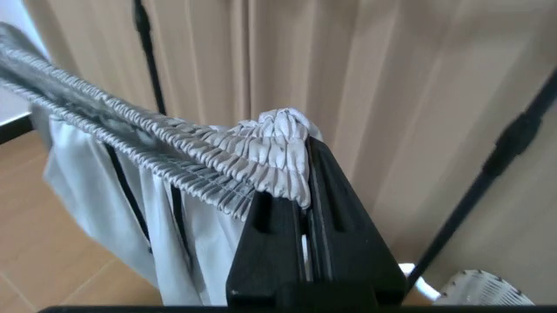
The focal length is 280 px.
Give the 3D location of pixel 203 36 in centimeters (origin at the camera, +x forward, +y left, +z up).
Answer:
(77.8, 20.4, 33.4)

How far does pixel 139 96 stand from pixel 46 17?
0.410m

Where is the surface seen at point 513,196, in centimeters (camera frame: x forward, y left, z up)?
(72.7, -61.4, -10.2)

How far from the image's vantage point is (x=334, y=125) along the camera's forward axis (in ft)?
2.731

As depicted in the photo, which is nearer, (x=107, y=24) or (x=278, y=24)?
(x=278, y=24)

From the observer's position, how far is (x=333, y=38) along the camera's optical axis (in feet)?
2.130

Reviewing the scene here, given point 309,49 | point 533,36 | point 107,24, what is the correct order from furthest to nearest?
1. point 107,24
2. point 309,49
3. point 533,36

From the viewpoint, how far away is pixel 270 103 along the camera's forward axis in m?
0.858

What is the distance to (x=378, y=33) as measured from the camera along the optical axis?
62.8 cm

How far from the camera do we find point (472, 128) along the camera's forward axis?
65.5cm

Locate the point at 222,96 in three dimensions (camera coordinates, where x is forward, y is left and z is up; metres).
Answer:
(0.918, 0.177, 0.197)

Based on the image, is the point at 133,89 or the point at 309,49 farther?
the point at 133,89

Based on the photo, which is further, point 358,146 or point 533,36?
point 358,146

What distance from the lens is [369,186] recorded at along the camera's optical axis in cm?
90.3

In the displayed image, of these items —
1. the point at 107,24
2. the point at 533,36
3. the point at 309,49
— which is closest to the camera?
the point at 533,36

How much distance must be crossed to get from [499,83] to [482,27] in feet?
0.409

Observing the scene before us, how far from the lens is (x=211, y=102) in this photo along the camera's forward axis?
0.933 metres

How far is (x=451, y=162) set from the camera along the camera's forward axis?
731 millimetres

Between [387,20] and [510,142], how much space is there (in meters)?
0.372

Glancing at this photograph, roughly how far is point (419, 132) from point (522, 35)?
272 millimetres

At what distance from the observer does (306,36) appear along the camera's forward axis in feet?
2.226

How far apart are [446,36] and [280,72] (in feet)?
1.321

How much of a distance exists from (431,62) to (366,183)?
41.7 centimetres
